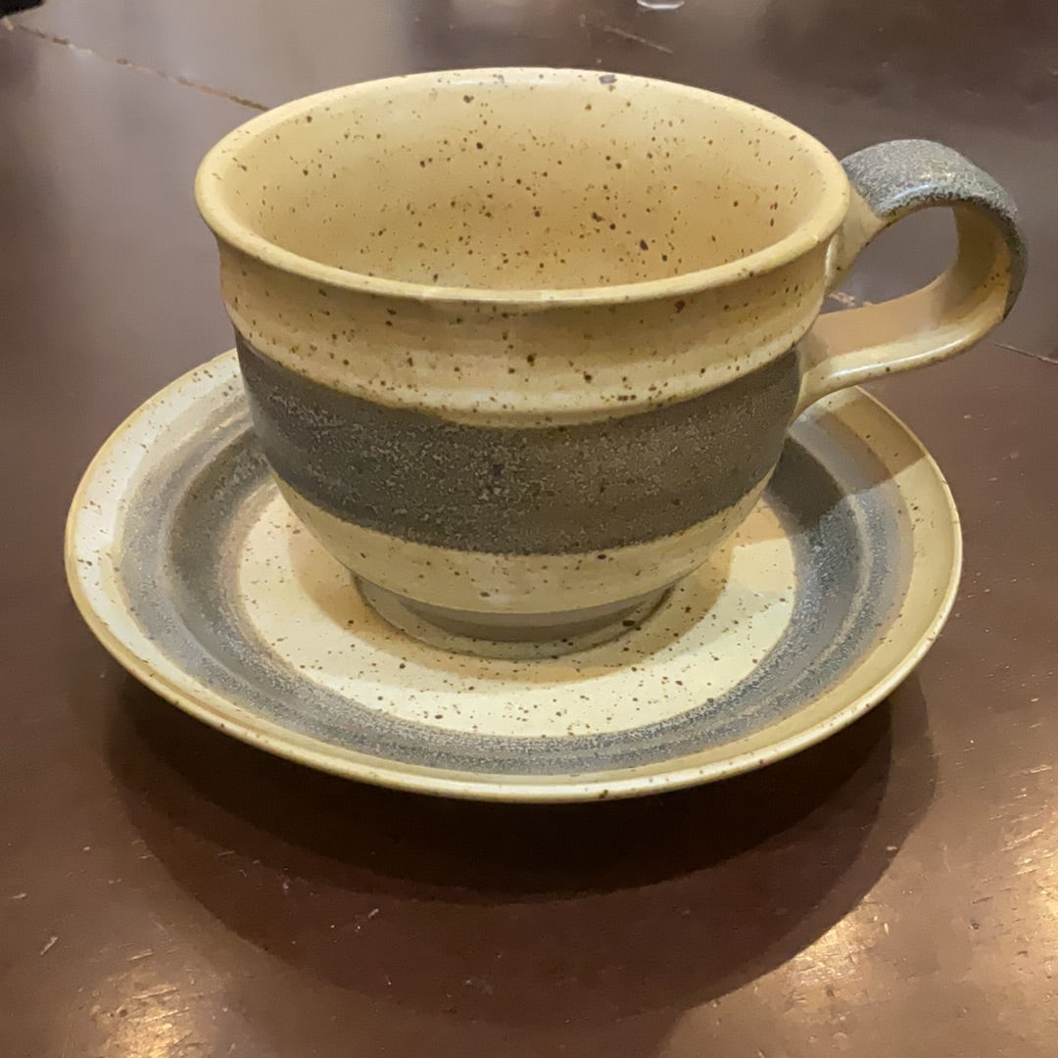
Input: Please, the length of the saucer?
Output: ~0.144 m
Input: How far does the mug rim at (533, 294) extend at its longest?
Output: ~0.094 m
Input: Looking at this photo, what's the depth of the mug rim at (533, 294)?
Output: ~0.236 m
